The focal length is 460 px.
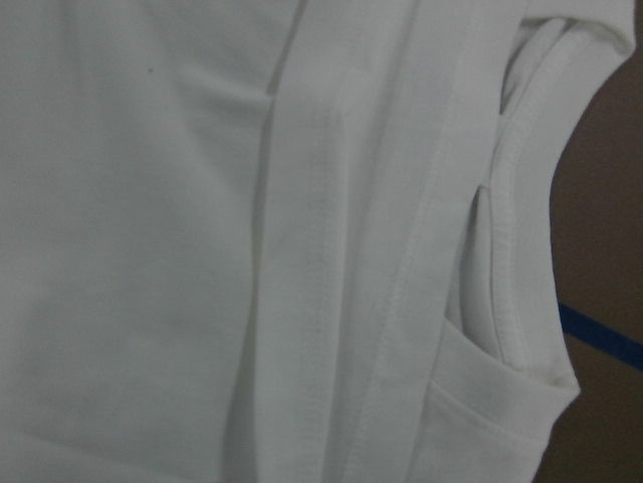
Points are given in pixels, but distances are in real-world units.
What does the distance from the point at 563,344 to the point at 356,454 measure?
0.293 feet

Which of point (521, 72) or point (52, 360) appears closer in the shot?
point (52, 360)

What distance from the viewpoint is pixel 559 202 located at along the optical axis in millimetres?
190

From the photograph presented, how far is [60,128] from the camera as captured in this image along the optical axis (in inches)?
6.18

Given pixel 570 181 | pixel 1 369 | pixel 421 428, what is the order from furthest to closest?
pixel 570 181 > pixel 421 428 > pixel 1 369

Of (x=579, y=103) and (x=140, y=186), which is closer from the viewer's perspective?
(x=140, y=186)

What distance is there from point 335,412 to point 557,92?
157mm

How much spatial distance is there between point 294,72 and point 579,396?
16.6 centimetres

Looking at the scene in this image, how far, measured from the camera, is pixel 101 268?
0.500 ft

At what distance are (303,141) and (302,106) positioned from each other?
14 millimetres

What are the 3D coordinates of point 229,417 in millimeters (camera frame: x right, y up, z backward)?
(-31, -59, -154)

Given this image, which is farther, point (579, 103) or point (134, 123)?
point (579, 103)

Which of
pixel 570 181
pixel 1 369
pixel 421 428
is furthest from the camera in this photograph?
pixel 570 181

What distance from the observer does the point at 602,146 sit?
19.7 centimetres

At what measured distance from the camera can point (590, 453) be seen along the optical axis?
0.583ft

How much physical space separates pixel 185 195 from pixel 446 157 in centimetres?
9.9

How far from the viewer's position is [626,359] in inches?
7.29

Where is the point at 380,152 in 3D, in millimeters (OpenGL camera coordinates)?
(22, 33, -177)

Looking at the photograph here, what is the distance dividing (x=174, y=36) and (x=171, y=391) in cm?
12.5

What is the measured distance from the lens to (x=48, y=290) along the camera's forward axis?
0.149 meters

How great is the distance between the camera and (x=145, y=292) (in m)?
0.154

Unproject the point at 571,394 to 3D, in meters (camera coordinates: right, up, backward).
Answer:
(0.092, -0.058, -0.172)

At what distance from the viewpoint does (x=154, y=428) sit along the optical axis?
149 millimetres
